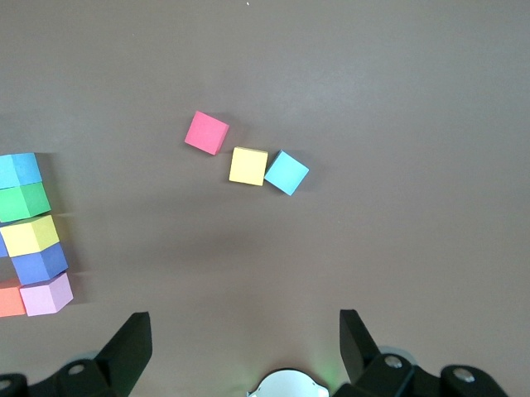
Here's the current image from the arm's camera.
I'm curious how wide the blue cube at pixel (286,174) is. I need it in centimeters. The real width of the blue cube at pixel (286,174) is roughly 6.1 centimeters.
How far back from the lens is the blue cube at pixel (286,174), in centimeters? From where the picture was taken, the blue cube at pixel (286,174) is about 58.6 centimeters away.
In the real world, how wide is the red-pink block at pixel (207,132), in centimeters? Measured across, the red-pink block at pixel (207,132) comes to 6.3 centimeters.
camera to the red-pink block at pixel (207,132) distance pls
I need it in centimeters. The red-pink block at pixel (207,132) has a depth from the camera of 57.0 centimeters.
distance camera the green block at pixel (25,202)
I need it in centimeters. Looking through the camera, the green block at pixel (25,202) is about 59.8 centimeters away.
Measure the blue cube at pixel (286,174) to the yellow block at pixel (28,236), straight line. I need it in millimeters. A straight line from the blue cube at pixel (286,174) to the yellow block at pixel (28,236) would be 506 millimeters long.
